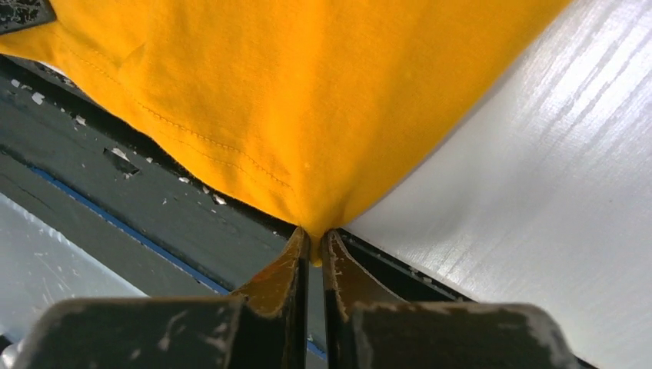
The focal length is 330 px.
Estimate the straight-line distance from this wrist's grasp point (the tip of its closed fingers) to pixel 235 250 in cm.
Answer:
5.2

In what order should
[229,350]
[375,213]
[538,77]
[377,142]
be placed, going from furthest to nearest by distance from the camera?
[375,213] > [377,142] > [538,77] > [229,350]

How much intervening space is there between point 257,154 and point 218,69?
0.033 m

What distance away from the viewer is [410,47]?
0.089m

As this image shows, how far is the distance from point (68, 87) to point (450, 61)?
192 mm

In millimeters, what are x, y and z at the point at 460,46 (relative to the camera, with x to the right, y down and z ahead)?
(35, -36, 85)

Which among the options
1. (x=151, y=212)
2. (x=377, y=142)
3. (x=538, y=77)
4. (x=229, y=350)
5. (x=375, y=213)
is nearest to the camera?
(x=229, y=350)

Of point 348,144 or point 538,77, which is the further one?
point 348,144

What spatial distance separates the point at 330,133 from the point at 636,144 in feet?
0.265

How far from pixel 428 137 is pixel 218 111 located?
0.075 m

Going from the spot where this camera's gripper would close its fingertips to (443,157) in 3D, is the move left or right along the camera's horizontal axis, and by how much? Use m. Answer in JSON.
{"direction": "right", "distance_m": 0.041}

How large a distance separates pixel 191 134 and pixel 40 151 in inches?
6.24

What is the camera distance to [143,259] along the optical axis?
213 mm

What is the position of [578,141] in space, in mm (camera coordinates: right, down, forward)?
(67, -12, 87)

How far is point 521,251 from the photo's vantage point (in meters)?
0.109

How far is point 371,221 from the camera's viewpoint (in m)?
0.129

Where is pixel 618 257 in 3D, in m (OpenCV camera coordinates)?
(0.086, 0.021, 0.097)

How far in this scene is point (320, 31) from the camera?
0.096 m

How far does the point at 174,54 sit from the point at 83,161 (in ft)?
0.423

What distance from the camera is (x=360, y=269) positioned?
0.094 m

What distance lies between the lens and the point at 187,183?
16.6 cm

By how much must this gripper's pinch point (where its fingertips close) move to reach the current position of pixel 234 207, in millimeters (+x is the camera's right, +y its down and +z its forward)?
(-40, -10, 10)

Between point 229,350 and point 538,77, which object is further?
point 538,77

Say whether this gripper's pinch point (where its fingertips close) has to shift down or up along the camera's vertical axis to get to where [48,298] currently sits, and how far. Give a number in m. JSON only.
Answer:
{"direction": "down", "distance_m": 0.096}

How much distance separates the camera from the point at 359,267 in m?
0.096

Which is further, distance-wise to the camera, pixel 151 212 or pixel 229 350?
pixel 151 212

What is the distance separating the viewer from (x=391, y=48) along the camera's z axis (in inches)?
3.58
